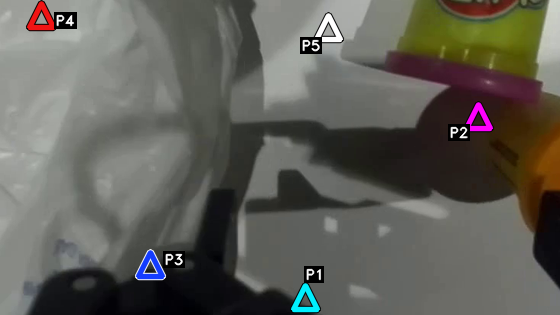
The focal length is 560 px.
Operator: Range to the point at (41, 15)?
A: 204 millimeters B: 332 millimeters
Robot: A: 204 millimeters
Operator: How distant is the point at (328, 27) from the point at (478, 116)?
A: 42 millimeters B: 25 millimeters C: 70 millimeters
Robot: C: 70 millimeters
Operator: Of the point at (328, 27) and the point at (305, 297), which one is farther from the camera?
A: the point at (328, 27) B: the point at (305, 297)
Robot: B: the point at (305, 297)
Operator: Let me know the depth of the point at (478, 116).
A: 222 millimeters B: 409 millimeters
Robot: A: 222 millimeters
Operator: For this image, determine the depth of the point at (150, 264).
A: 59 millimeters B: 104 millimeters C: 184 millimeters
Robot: C: 184 millimeters
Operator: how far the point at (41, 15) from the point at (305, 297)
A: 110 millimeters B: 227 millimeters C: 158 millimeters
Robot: C: 158 millimeters
